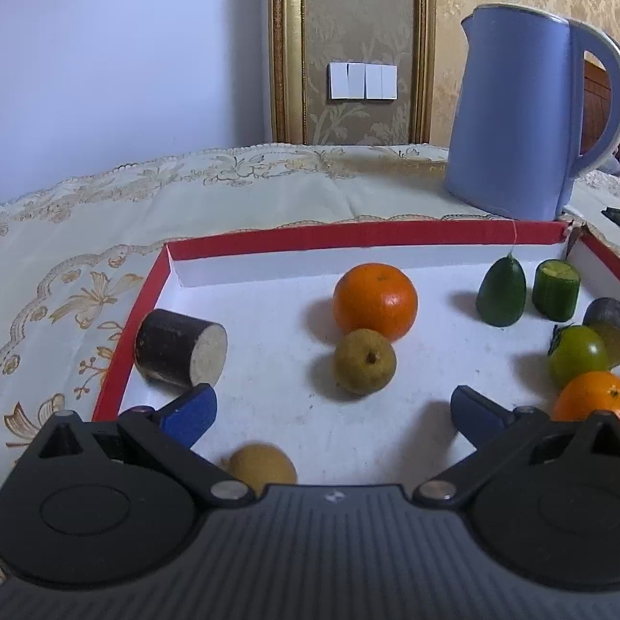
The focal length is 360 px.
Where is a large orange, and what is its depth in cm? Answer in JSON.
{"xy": [374, 295], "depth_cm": 16.6}
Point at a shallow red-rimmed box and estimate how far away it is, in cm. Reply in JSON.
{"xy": [266, 285], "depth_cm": 22.5}
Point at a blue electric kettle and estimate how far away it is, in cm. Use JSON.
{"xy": [515, 160], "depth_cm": 29.9}
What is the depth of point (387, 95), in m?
0.75
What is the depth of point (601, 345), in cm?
14.4
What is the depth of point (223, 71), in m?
0.67
